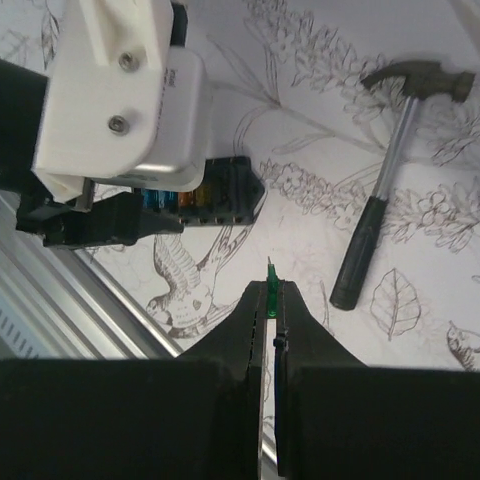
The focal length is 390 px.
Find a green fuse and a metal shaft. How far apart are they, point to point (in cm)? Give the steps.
Green fuse: at (274, 285), depth ≈ 13.4 cm
Metal shaft: at (383, 187), depth ≈ 25.4 cm
Difference across the image ≈ 8.6 cm
Depth difference = 25.4 - 13.4 = 12.0 cm
Total distance = sqrt(difference across the image^2 + depth difference^2) = sqrt(8.6^2 + 12.0^2) = 14.8 cm
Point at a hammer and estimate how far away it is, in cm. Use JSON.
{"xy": [427, 80], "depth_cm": 23.2}
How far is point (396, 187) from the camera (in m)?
0.262
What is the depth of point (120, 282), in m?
0.361
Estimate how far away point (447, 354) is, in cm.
26.2
